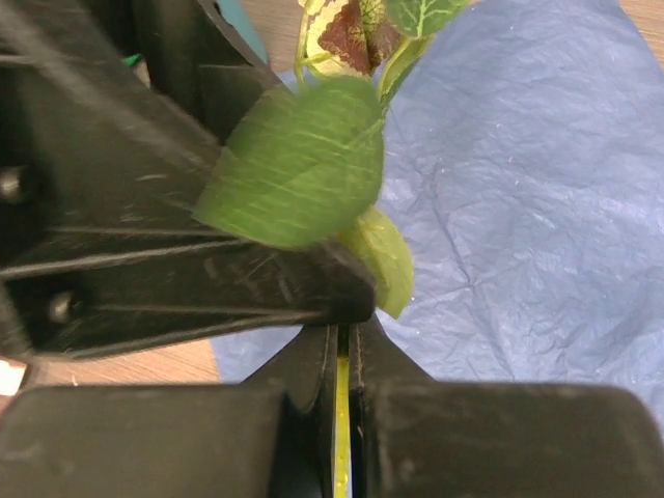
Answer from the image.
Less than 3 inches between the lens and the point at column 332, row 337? No
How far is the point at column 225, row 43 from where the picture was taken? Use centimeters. 14.0
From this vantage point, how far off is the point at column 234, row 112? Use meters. 0.149
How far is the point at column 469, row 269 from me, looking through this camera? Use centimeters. 43.1
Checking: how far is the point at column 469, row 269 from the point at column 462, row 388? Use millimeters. 417
